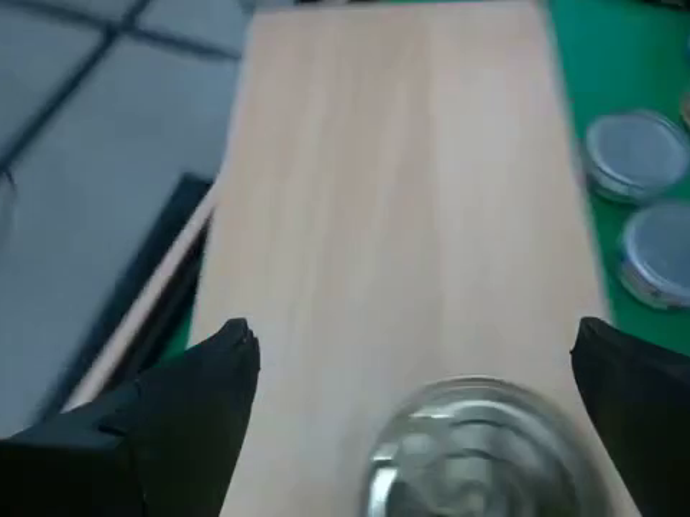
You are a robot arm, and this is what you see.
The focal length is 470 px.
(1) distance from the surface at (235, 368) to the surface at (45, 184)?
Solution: Best guess: 1.477 m.
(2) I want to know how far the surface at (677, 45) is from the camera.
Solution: 0.455 m.
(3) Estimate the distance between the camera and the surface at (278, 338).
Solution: Somewhere near 0.222 m.
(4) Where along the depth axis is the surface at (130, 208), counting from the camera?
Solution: It's about 1.243 m away.
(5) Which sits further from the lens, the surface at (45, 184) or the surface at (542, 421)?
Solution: The surface at (45, 184), by depth.
